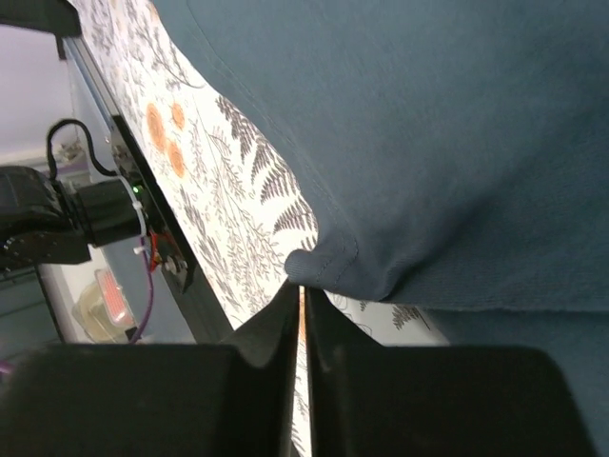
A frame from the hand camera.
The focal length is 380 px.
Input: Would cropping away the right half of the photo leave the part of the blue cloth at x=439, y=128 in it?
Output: no
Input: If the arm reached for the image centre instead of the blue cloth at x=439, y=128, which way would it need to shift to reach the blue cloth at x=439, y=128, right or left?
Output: right
